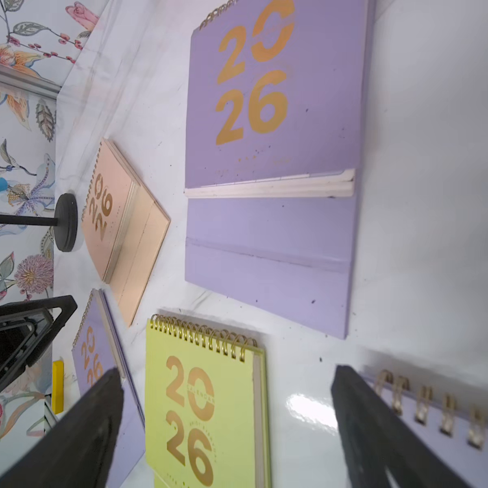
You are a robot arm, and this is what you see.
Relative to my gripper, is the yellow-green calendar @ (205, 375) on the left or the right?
left
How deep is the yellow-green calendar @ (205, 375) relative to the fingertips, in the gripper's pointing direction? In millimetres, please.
about 83 mm
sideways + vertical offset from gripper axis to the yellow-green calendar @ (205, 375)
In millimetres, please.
left by 17 mm and down by 101 mm
